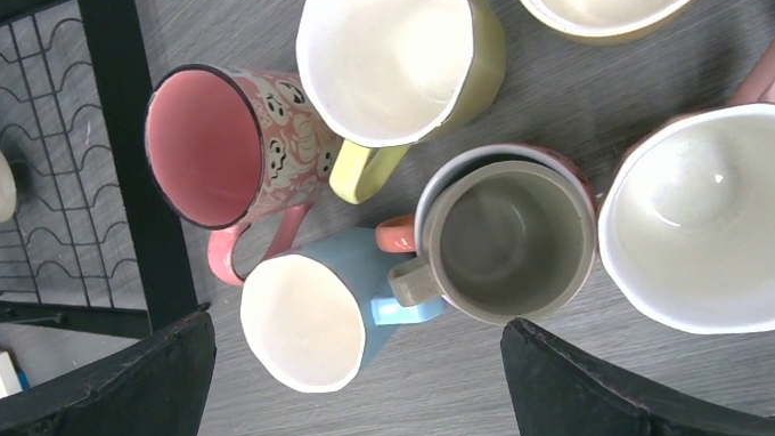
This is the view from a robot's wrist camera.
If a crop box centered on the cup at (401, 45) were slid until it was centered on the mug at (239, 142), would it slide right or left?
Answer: left
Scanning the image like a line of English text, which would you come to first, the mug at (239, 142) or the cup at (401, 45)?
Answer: the mug
